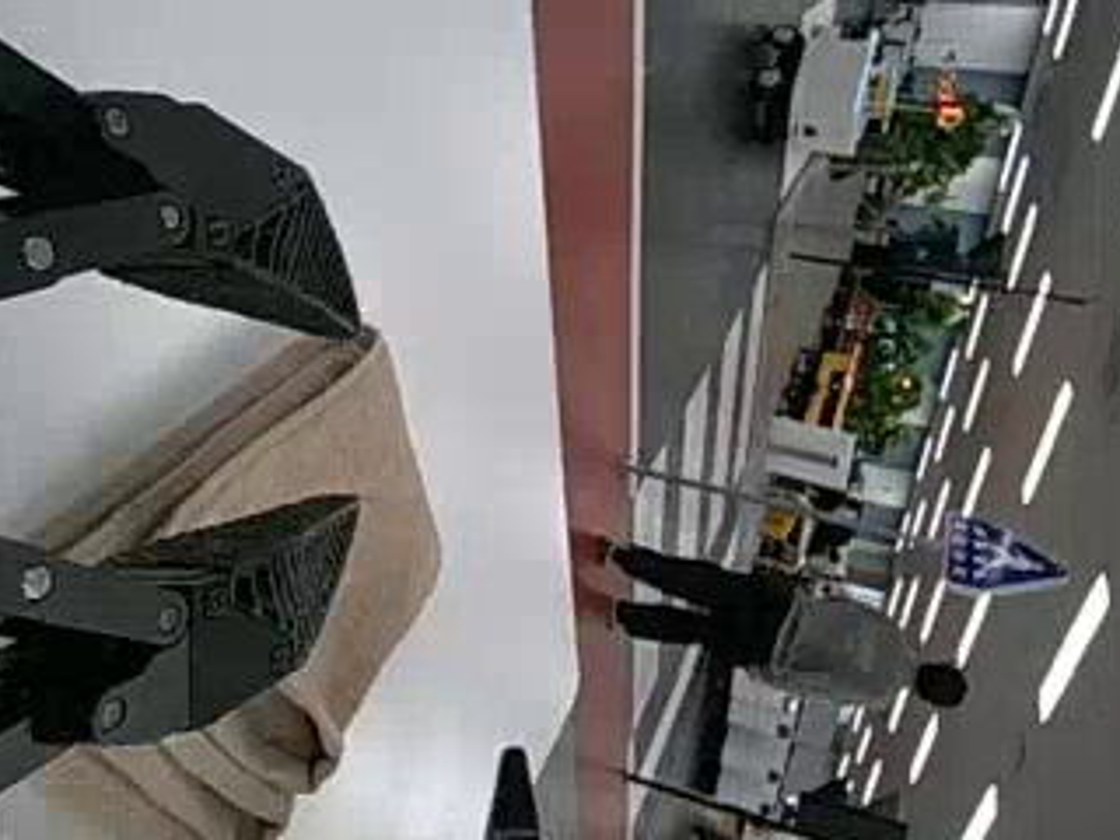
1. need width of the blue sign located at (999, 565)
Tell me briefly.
0.40 m, roughly.
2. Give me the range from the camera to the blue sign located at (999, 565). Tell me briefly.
Looks like 3.19 m.
